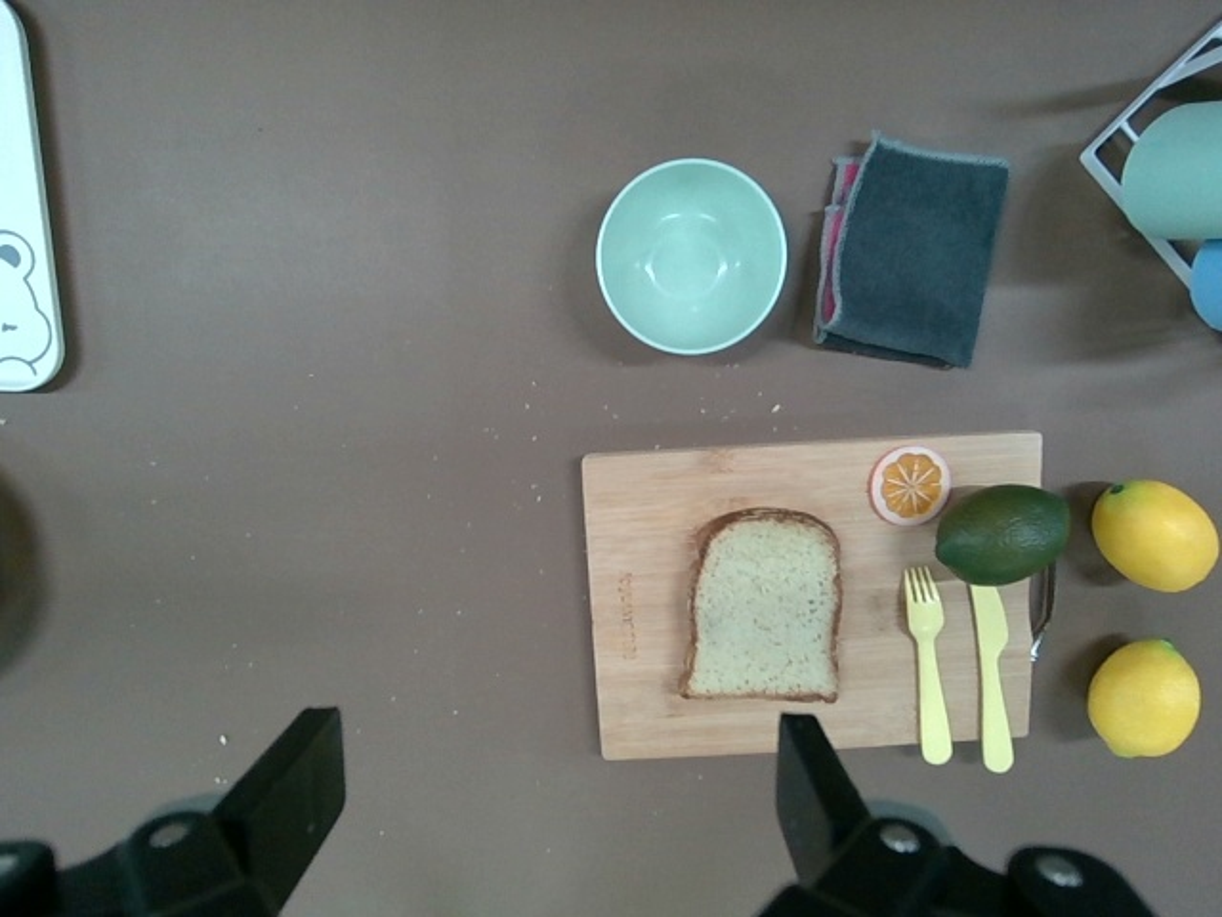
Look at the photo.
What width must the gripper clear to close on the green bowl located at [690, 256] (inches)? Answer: 4.7 in
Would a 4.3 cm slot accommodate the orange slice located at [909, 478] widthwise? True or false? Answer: False
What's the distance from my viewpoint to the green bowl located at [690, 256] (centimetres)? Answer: 49.9 cm
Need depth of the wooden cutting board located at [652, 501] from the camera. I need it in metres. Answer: 0.531 m
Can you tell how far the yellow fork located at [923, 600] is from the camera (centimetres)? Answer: 53.2 cm
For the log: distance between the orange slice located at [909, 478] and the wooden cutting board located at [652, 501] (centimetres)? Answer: 18.3 cm
